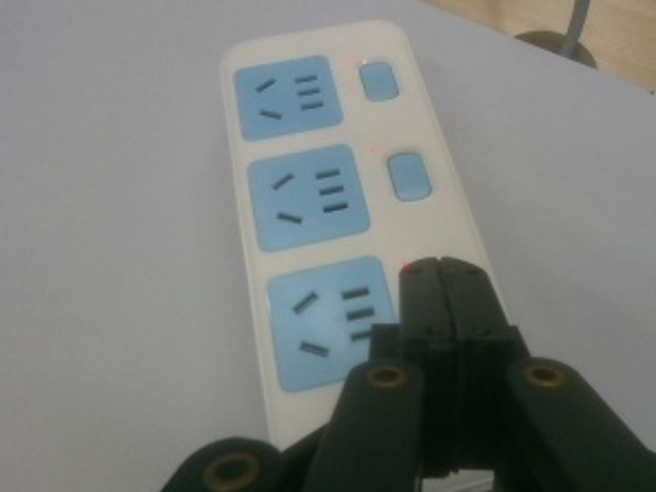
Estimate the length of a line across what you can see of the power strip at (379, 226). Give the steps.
Actual size ≈ 7.0 cm
Opposite edges: (244, 246), (470, 213)
Size in pixels = √((470 - 244)² + (246 - 213)²) = 228 px
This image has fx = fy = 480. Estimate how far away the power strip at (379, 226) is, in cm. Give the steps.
Distance = focal length × actual size / size in pixels = 480 × 7.0 / 228 = 14.7 cm
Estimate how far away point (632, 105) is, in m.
0.207
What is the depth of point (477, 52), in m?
0.218
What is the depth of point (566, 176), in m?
0.191
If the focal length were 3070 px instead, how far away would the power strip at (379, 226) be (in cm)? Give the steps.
Distance = focal length × actual size / size in pixels = 3070 × 7.0 / 228 = 94.3 cm
